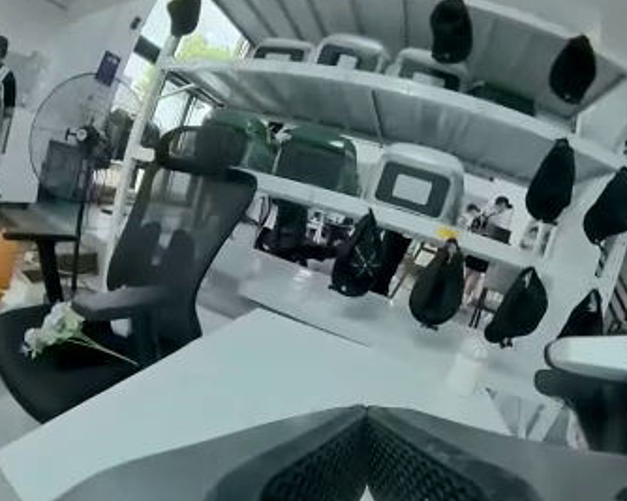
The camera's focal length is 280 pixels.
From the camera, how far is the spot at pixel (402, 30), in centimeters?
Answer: 105.9
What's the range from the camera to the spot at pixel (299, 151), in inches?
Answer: 41.4
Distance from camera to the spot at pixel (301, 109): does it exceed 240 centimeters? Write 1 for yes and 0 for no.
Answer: 0
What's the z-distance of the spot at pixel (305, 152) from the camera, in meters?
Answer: 1.048
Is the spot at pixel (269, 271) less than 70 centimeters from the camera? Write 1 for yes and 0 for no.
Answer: 0
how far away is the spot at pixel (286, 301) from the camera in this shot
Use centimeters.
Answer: 95.4
